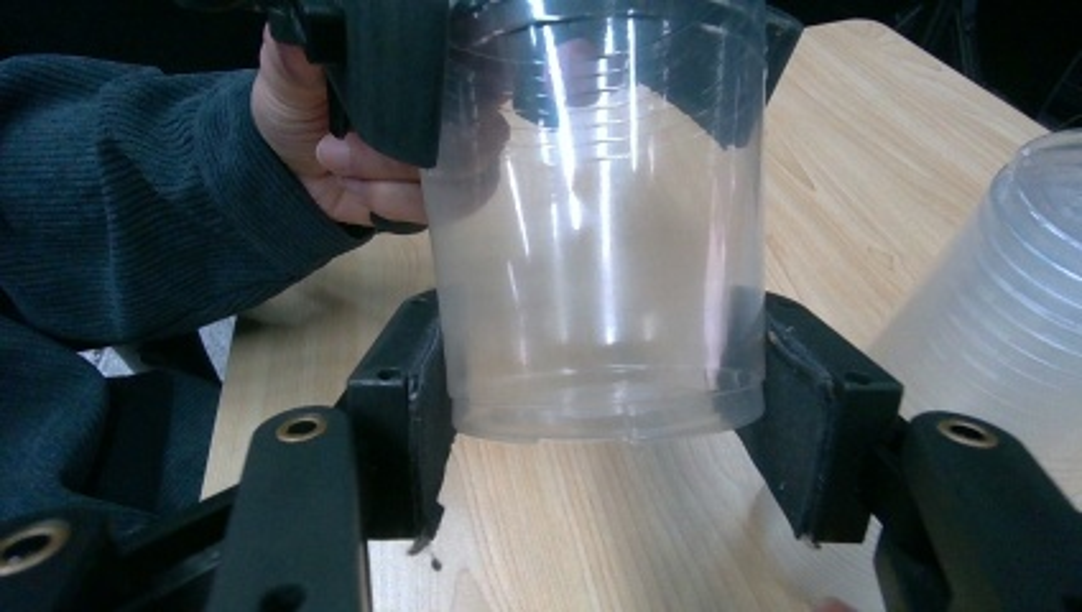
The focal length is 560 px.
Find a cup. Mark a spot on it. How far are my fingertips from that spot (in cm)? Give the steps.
Where the fingertips would meet: at (583, 337), depth ~ 11.2 cm
Cup: at (590, 182), depth ~ 7.4 cm
Ahead = object depth - fingertip depth = 7.4 - 11.2 = -3.8 cm
Right of the fingertips ~ -0.2 cm
Down from the fingertips ~ -2.3 cm
Total distance = sqrt(ahead**2 + right**2 + down**2) = sqrt((-3.8)**2 + (-0.2)**2 + (-2.3)**2) = 4.4 cm
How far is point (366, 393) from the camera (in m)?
0.072
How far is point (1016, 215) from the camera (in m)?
0.108
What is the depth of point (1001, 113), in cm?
43.6
